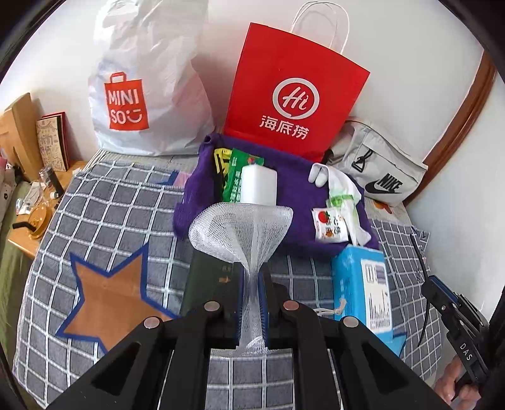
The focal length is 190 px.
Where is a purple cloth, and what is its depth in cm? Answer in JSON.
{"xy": [290, 167], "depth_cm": 39.8}
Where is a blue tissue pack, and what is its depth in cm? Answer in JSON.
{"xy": [363, 284], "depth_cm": 23.0}
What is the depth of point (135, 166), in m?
0.302
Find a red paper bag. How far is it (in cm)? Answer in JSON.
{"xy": [294, 91], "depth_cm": 28.2}
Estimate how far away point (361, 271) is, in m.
0.241
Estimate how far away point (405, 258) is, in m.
0.378
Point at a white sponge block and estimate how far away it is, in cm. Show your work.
Position in the image: (259, 184)
Edge pixels: (241, 183), (277, 185)
Size in the image = sqrt((277 - 241)**2 + (185 - 183)**2) = 36 px
Real size ~ 5.5 cm
Depth = focal length * real size / size in the image = 190 * 5.5 / 36 = 29.0 cm
